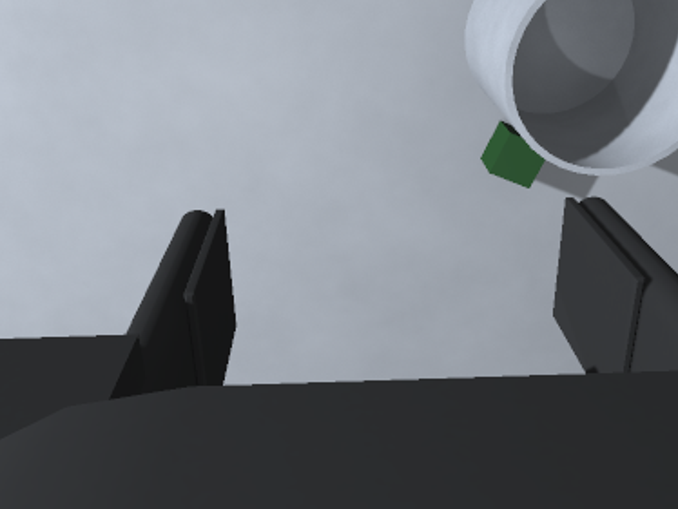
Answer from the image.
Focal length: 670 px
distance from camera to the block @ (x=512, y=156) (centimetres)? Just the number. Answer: 35
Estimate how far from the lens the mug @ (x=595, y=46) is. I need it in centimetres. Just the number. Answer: 35
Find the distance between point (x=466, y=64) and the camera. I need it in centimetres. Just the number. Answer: 35
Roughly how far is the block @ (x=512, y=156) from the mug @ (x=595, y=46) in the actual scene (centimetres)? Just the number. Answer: 7
